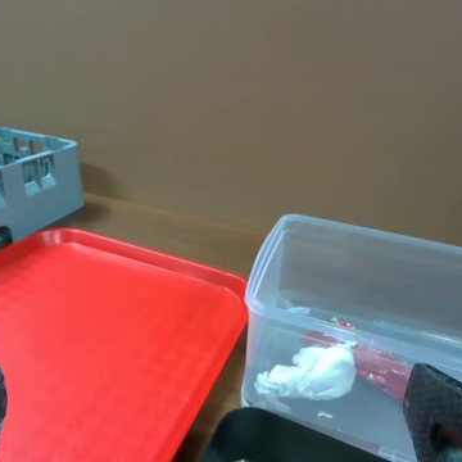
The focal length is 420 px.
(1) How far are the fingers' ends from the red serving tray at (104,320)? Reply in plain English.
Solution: The separation between the fingertips and the red serving tray at (104,320) measures 32.6 cm.
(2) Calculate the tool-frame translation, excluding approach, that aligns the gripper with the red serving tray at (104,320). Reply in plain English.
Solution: The in-plane displacement from the gripper axis to the red serving tray at (104,320) amounts to 9.9 cm left and 17.5 cm down.
